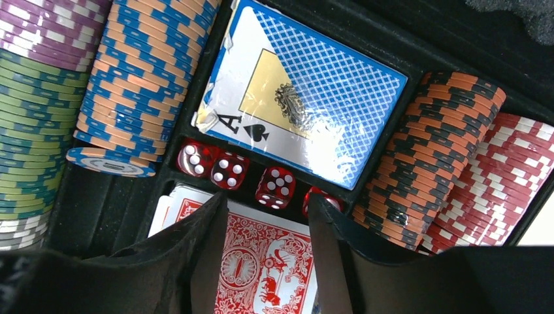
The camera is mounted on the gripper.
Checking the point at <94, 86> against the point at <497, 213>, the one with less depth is the point at <94, 86>.
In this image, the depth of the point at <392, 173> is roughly 14.2 cm.
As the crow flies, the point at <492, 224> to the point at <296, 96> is 11.8 cm.
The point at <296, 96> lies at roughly 13.8 cm from the camera.
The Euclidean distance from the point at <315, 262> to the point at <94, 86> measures 12.1 cm.
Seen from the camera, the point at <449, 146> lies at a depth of 13.0 cm.
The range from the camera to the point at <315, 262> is 12.7 cm.
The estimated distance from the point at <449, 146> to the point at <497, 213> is 4.7 cm.
